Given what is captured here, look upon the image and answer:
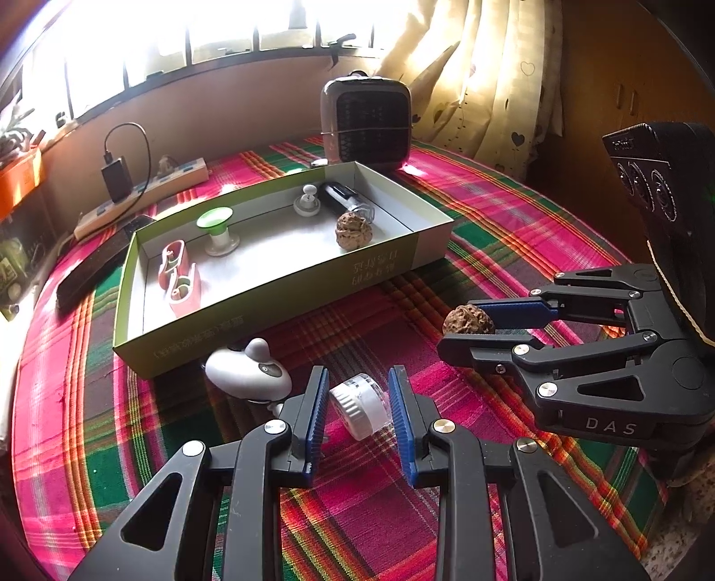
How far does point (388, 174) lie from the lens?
33.7cm

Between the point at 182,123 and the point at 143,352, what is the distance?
510 mm

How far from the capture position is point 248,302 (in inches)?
5.54

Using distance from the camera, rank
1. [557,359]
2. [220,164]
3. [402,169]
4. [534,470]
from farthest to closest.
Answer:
[220,164] → [402,169] → [557,359] → [534,470]

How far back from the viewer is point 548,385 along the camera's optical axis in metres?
0.08

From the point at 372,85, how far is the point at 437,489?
37.8 cm

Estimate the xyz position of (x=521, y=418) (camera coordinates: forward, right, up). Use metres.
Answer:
(0.124, 0.092, -0.064)

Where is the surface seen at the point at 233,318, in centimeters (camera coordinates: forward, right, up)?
(14.1, -6.9, -0.8)

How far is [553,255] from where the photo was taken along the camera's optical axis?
0.23m

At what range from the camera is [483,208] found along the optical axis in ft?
0.94

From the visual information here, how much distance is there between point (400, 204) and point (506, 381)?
17.5 centimetres

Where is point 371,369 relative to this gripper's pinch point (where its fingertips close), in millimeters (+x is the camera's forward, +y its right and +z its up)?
(18, 8, -2)

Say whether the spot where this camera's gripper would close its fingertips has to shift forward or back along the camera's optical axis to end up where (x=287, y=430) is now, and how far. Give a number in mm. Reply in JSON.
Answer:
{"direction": "back", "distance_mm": 55}

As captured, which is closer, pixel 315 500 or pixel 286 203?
pixel 315 500

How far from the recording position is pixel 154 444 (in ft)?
0.35

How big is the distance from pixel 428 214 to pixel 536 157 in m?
0.92

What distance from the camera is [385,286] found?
0.633 feet

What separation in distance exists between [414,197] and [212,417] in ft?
0.71

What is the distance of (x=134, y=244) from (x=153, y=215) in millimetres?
152

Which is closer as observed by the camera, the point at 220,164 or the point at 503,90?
the point at 220,164

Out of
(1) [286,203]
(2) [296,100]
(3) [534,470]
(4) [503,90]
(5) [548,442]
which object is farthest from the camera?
(4) [503,90]

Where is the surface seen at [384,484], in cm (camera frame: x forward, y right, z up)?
(10.6, 1.2, -8.2)

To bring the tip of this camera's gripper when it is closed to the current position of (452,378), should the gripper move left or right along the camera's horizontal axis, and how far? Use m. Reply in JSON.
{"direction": "right", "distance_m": 0.053}

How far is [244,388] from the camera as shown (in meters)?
0.11

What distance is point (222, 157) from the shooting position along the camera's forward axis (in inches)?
18.29

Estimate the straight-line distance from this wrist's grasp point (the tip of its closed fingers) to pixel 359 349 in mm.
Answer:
28
